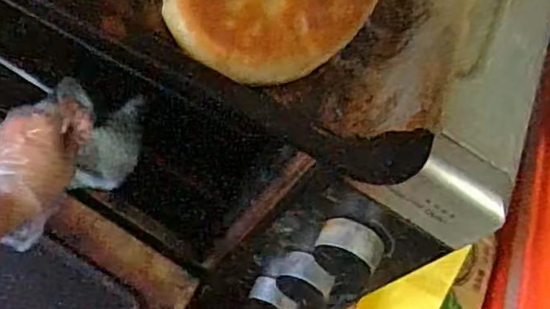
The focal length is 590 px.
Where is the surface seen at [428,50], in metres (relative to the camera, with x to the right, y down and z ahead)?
(0.076, -0.052, 0.305)

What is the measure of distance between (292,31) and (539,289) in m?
0.32

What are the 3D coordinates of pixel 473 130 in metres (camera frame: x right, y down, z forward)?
(0.105, -0.014, 0.332)

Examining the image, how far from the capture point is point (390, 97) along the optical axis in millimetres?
294

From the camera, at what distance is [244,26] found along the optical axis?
27.4 centimetres

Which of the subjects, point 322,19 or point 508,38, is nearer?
point 322,19

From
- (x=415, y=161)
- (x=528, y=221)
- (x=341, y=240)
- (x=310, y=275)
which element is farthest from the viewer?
(x=528, y=221)

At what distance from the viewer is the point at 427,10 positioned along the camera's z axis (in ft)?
1.07

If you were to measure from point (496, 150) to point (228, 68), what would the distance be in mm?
155

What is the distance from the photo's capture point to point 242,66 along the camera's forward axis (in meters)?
0.27

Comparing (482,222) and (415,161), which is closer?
(415,161)

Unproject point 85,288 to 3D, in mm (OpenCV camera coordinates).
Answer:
(-179, 126, 551)

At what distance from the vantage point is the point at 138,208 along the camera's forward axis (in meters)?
0.59

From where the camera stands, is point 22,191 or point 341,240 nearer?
point 341,240

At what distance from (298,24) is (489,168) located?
0.13 m

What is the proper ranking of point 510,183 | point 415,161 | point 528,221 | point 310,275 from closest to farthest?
point 415,161, point 510,183, point 310,275, point 528,221

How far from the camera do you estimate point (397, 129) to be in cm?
27.8

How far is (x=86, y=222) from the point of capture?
56.8 centimetres

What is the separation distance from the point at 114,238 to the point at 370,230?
293 mm

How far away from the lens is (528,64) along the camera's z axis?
37.3cm

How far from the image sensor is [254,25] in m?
0.28

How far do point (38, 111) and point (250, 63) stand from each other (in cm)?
28.7

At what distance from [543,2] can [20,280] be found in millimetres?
488
